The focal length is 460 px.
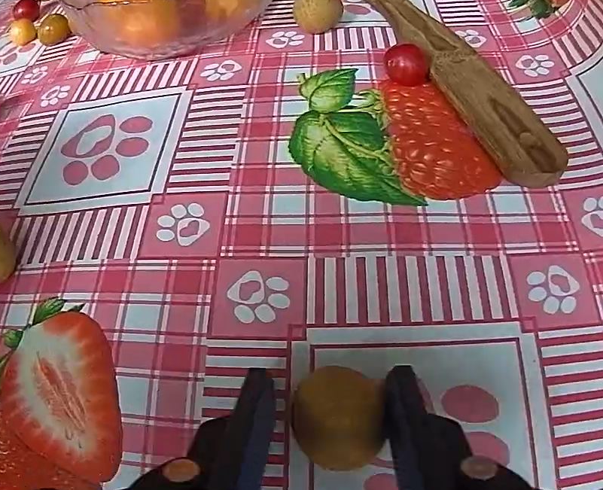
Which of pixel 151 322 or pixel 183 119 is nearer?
pixel 151 322

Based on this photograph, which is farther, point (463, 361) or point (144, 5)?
point (144, 5)

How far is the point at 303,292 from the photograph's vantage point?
0.474 feet

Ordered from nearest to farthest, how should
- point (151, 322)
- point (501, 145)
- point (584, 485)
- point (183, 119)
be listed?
point (584, 485) → point (151, 322) → point (501, 145) → point (183, 119)

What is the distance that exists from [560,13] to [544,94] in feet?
0.20

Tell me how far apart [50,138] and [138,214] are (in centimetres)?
8.3

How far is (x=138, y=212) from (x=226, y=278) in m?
0.05

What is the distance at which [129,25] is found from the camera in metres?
0.19

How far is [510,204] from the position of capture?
157mm

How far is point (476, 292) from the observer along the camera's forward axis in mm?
139

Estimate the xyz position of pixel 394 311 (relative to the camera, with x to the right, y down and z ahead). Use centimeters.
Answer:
(2.8, 2.0, 13.8)

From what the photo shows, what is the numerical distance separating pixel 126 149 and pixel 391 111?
0.376ft

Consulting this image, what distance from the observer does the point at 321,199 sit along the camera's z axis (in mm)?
164

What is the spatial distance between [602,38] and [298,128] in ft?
0.49

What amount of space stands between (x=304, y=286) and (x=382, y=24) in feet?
0.54

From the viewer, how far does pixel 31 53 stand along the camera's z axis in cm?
26.0

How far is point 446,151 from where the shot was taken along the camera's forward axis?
0.17 m

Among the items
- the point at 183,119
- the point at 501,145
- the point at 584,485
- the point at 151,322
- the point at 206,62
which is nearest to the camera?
the point at 584,485

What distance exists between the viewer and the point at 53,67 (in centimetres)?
24.1

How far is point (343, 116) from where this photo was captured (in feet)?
0.61

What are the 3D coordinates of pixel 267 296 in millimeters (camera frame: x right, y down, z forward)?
(-11, 16, 145)

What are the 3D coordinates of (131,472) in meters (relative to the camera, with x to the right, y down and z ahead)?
(-0.050, 0.065, 0.115)

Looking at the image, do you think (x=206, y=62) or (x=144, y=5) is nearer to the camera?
(x=144, y=5)
